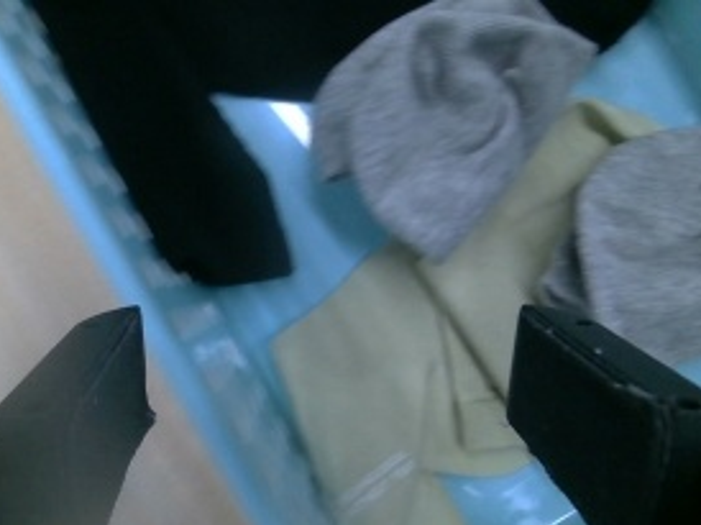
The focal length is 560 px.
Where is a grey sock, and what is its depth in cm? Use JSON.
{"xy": [443, 98], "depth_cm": 16.3}
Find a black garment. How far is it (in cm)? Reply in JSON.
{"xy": [152, 55], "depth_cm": 18.3}
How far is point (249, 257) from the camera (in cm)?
18.9
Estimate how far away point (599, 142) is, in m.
0.19
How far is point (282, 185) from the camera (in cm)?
20.4
